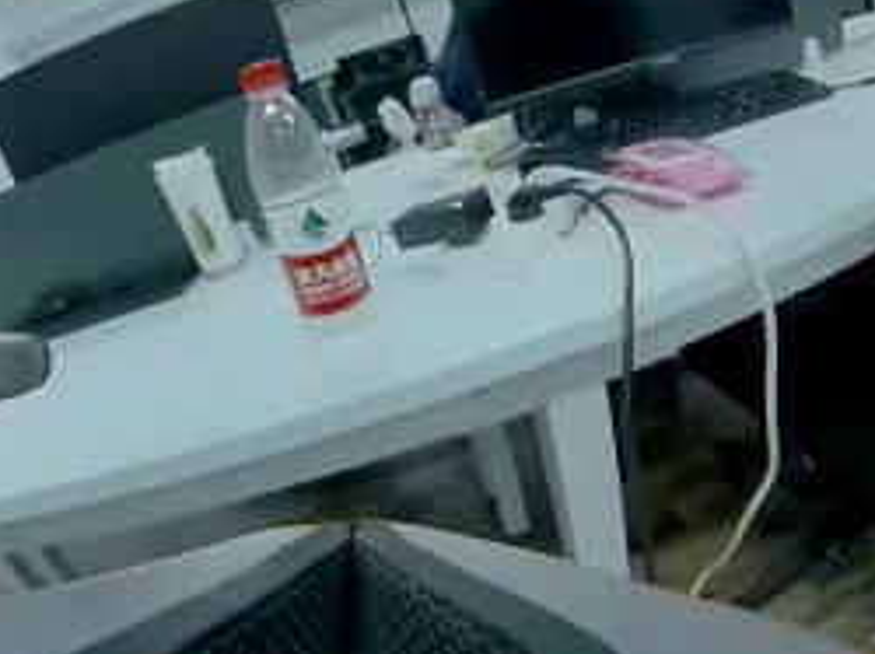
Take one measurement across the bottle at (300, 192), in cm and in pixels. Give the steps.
True span ~ 20.5 cm
Opposite edges: (257, 63), (344, 325)
Span in the image = sqrt((344 - 257)**2 + (325 - 63)**2) = 276 px
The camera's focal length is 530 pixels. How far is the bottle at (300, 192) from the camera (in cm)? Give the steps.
Distance from the camera = focal length * true span / span in the image = 530 * 20.5 / 276 = 39.4 cm
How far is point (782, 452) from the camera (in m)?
0.548
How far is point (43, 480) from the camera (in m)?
0.352
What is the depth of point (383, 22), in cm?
361.2
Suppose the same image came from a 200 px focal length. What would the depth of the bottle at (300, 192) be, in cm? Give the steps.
Distance from the camera = focal length * true span / span in the image = 200 * 20.5 / 276 = 14.9 cm
